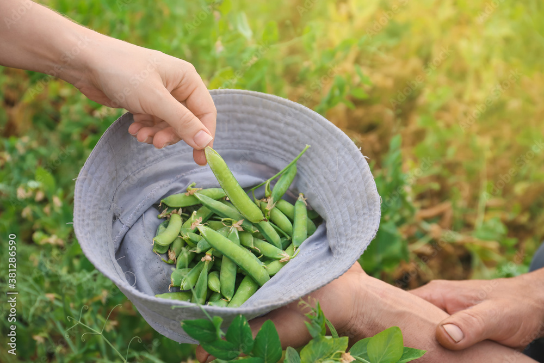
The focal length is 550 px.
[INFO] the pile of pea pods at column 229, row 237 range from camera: 486 millimeters
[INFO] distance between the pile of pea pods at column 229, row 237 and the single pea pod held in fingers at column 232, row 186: 44 millimeters
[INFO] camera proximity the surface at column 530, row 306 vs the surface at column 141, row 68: The surface at column 141, row 68
